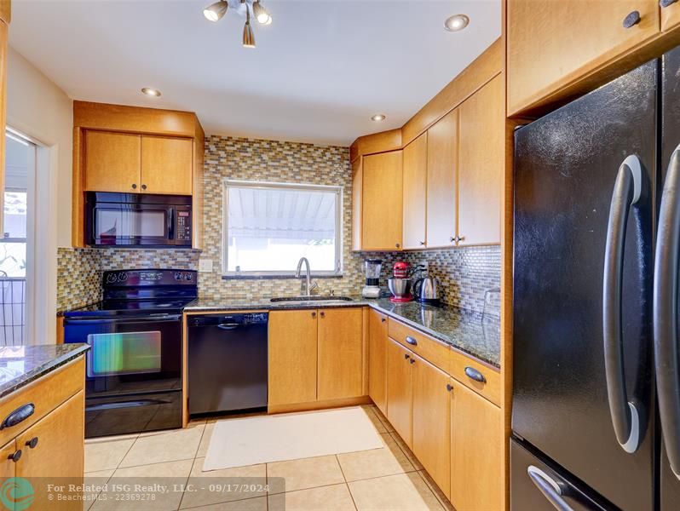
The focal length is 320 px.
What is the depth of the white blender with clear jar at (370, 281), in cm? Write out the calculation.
Edges: (372, 259), (370, 298)
Physical span ≈ 39.4 cm
Span in the image = √((372 − 370)² + (298 − 259)²) = 39 px
Depth = focal length × physical span / span in the image = 320 × 39.4 / 39 = 323.3 cm
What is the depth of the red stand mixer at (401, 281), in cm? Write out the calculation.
Edges: (399, 260), (401, 302)
Physical span ≈ 37.4 cm
Span in the image = √((401 − 399)² + (302 − 260)²) = 42 px
Depth = focal length × physical span / span in the image = 320 × 37.4 / 42 = 285.0 cm
